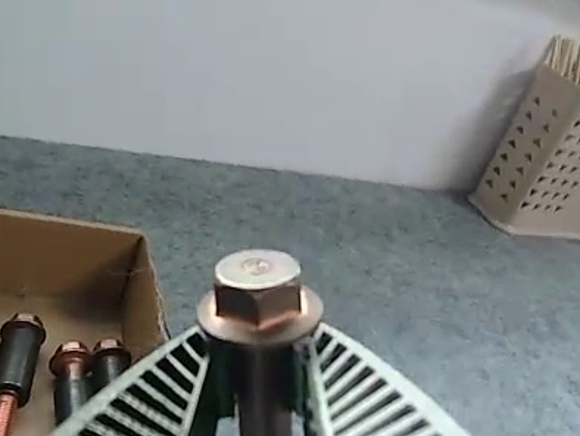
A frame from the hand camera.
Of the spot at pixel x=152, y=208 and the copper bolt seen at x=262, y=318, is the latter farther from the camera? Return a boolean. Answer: false
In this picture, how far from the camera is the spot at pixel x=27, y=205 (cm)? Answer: The spot at pixel x=27, y=205 sits about 41.9 centimetres away.
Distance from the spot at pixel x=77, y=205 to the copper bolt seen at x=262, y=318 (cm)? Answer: 35.1 centimetres or so.
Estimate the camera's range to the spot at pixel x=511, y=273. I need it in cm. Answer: Depth: 59.7 centimetres.
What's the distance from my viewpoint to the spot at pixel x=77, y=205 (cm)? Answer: The spot at pixel x=77, y=205 sits about 43.8 centimetres away.
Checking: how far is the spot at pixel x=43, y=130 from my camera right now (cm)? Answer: Approximately 48.7 centimetres.
